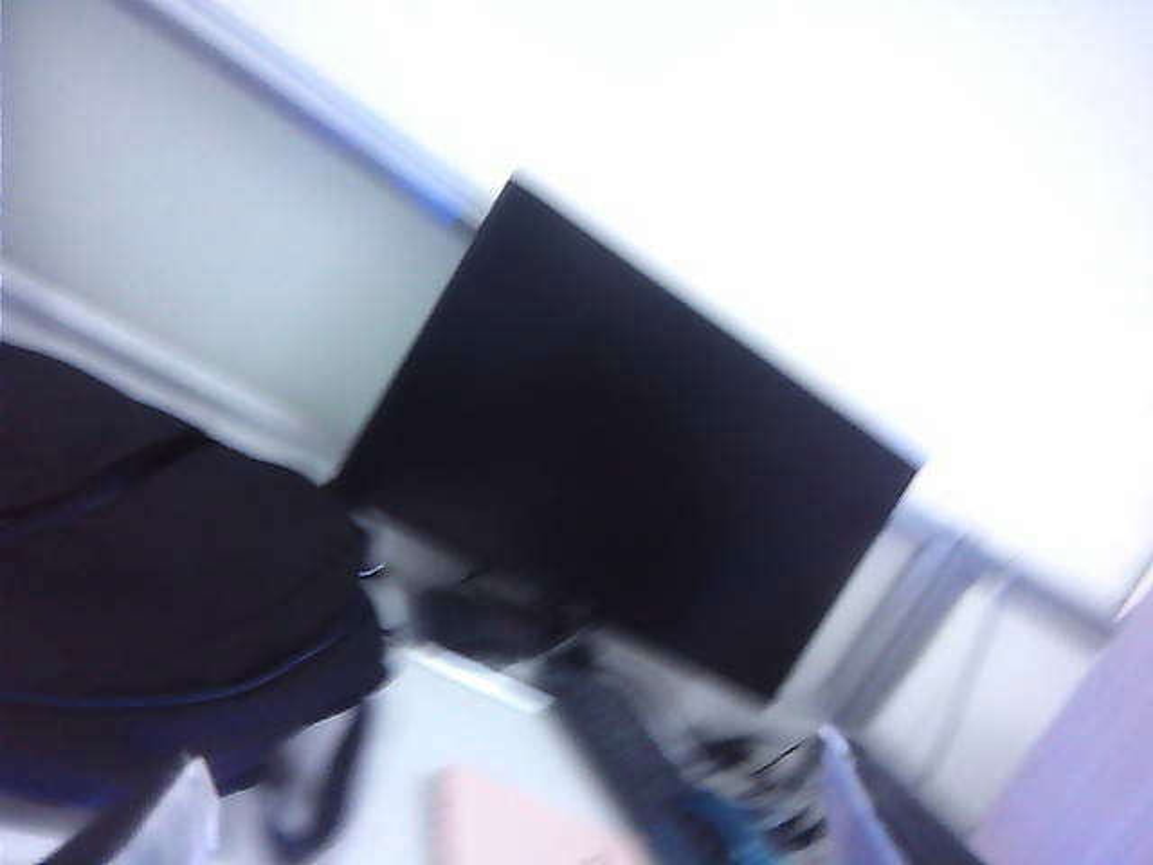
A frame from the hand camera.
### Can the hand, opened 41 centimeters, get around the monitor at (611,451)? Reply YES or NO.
YES

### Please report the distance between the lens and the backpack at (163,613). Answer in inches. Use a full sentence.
The camera sees the backpack at (163,613) at a depth of 16.5 inches.

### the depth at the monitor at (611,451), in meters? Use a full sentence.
Measured from the camera, the monitor at (611,451) is 0.774 meters away.

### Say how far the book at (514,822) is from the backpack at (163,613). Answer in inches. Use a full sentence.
Measured point to point, the book at (514,822) and the backpack at (163,613) are 10.2 inches apart.

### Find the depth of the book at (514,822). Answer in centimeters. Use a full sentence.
Looking through the camera, the book at (514,822) is about 53.1 centimeters away.

